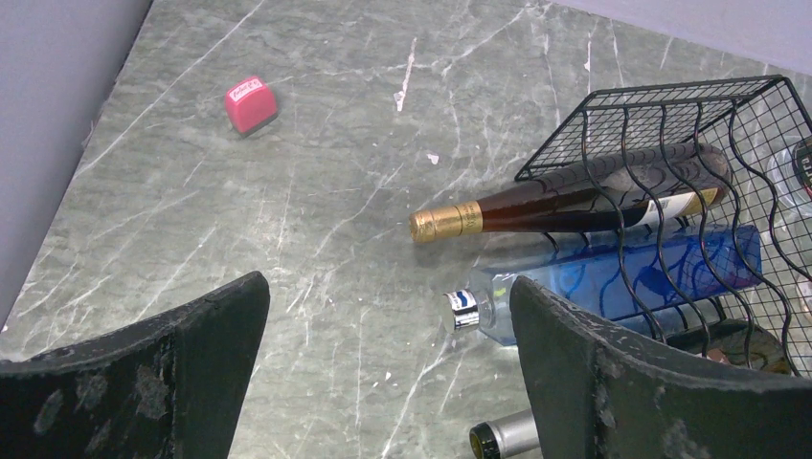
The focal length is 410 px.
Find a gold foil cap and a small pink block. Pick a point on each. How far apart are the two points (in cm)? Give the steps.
Gold foil cap: at (455, 220), depth ≈ 36.4 cm
Small pink block: at (249, 98), depth ≈ 36.8 cm
Offset across the image ≈ 21.4 cm
Depth offset = 36.8 - 36.4 = 0.4 cm
Total distance = √(offset across the image² + depth offset²) = √(21.4² + 0.4²) = 21.4 cm
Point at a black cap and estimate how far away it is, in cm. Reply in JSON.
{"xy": [483, 439], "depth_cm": 30.1}
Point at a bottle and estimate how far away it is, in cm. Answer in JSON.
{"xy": [553, 205], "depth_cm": 37.4}
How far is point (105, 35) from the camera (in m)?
0.407
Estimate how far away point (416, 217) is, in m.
0.360
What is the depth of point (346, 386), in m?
0.356
